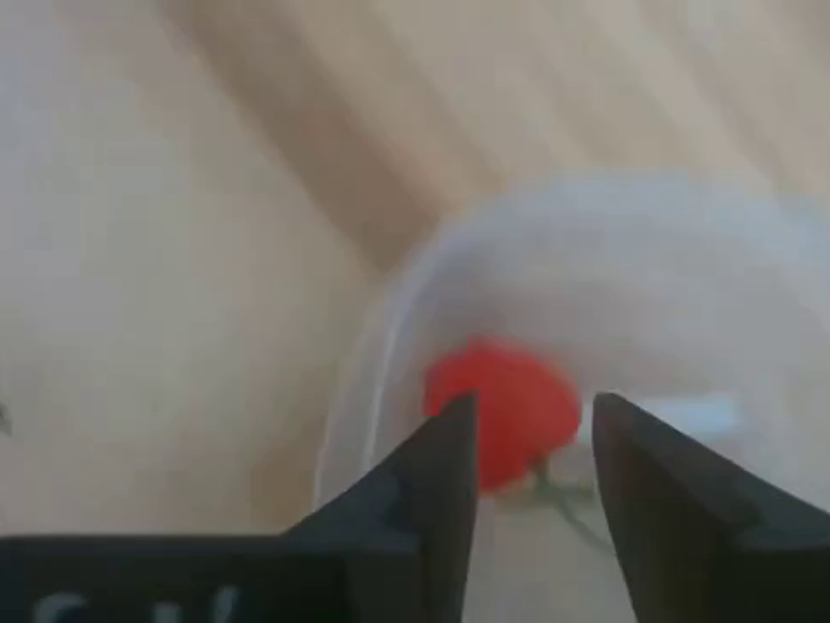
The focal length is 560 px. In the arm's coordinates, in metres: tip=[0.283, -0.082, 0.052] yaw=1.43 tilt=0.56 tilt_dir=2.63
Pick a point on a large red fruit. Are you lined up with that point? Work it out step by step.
Large red fruit: at (526, 397)
Spot straight below the gripper: (487, 408)
Offset right in the image ≈ 0.012 m
Offset up in the image ≈ 0.004 m
Image right, in the arm's axes = (cos(yaw), sin(yaw)) = (cos(1.43), sin(1.43)) = (0.140, 0.990)
Image up, in the arm's axes = (-sin(yaw), cos(yaw)) = (-0.990, 0.140)
Move = offset right × image right + offset up × image up = 0.012 × (0.140, 0.990) + 0.004 × (-0.990, 0.140) = (-0.002, 0.012) m
Target = tip + move = (0.283, -0.082) + (-0.002, 0.012) = (0.281, -0.070) m
Length of the move = √((-0.002)² + 0.012²) = 0.012 m
Lined up (within 0.02 m)? 0.012 < 0.02, so yes
